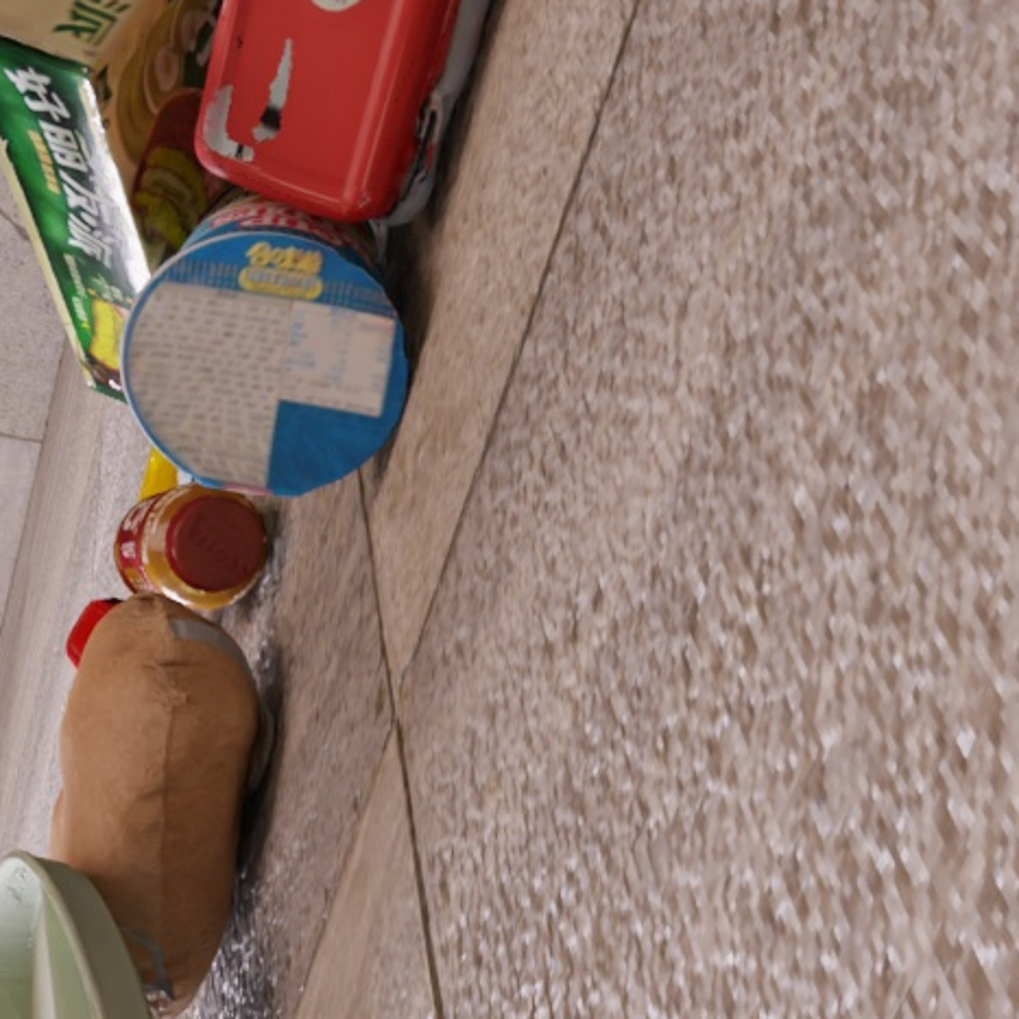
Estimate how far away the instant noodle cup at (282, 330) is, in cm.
72.0
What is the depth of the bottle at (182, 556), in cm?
92.4
